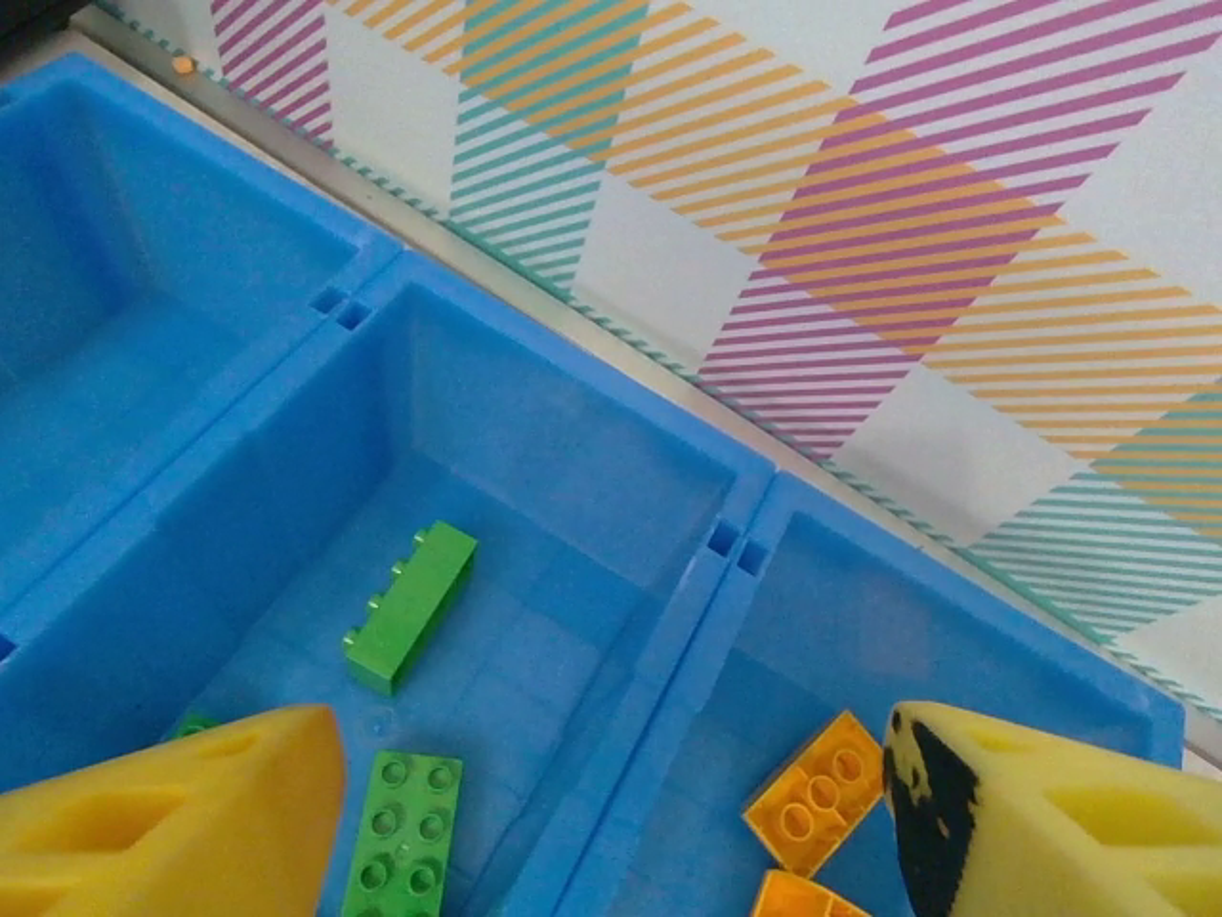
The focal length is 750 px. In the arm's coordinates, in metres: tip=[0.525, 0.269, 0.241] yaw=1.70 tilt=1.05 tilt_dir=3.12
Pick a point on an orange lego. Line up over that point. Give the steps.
Orange lego: at (821, 797)
Spot straight below the gripper: (466, 871)
Offset right in the picture ≈ 0.134 m
Offset up in the picture ≈ 0.026 m
Picture right, in the arm's axes = (cos(yaw), sin(yaw)) = (cos(1.70), sin(1.70)) = (-0.129, 0.992)
Picture up, in the arm's axes = (-sin(yaw), cos(yaw)) = (-0.992, -0.129)
Move = offset right × picture right + offset up × picture up = 0.134 × (-0.129, 0.992) + 0.026 × (-0.992, -0.129) = (-0.043, 0.130) m
Goal = tip + move = (0.525, 0.269) + (-0.043, 0.130) = (0.482, 0.399) m
Distance to move = √((-0.043)² + 0.130²) = 0.137 m
Lined up to begin with (within 0.02 m)? 0.137 ≥ 0.02, so no
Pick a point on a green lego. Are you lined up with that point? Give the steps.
Green lego: at (396, 877)
Spot straight below the gripper: (466, 871)
Offset right in the picture ≈ -0.025 m
Offset up in the picture ≈ -0.003 m
Picture right, in the arm's axes = (cos(yaw), sin(yaw)) = (cos(1.70), sin(1.70)) = (-0.129, 0.992)
Picture up, in the arm's axes = (-sin(yaw), cos(yaw)) = (-0.992, -0.129)
Move = offset right × picture right + offset up × picture up = -0.025 × (-0.129, 0.992) + (-0.003) × (-0.992, -0.129) = (0.006, -0.024) m
Goal = tip + move = (0.525, 0.269) + (0.006, -0.024) = (0.531, 0.245) m
Distance to move = √(0.006² + (-0.024)²) = 0.025 m
Lined up (within 0.02 m)? 0.025 ≥ 0.02, so no
